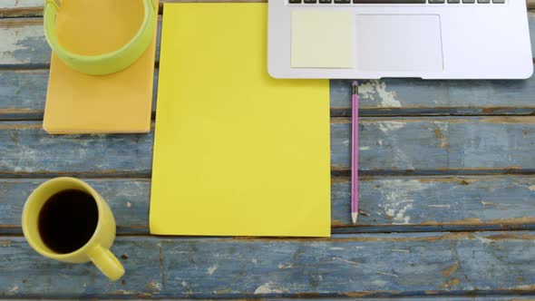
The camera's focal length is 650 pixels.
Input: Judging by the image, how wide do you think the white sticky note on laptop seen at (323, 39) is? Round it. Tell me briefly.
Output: Probably around 3 inches.
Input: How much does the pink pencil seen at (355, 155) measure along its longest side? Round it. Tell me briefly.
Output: Maybe 7 inches.
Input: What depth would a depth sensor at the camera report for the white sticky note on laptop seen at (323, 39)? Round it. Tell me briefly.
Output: Approximately 32 inches.
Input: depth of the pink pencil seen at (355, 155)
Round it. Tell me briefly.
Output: About 31 inches from the camera.
